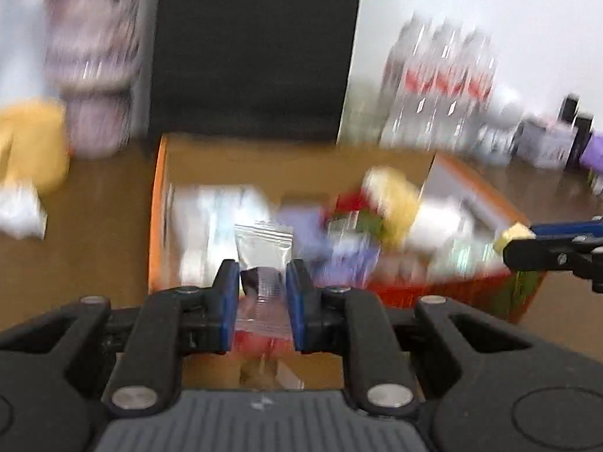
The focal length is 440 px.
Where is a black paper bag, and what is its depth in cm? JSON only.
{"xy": [260, 30], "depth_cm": 52.8}
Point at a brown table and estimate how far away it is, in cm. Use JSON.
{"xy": [33, 286], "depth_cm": 32.0}
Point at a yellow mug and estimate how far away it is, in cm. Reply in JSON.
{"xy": [30, 146], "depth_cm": 43.7}
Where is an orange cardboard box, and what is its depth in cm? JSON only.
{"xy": [157, 216], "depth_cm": 31.4}
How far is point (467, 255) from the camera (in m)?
0.345
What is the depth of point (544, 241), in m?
0.191
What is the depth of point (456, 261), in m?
0.347
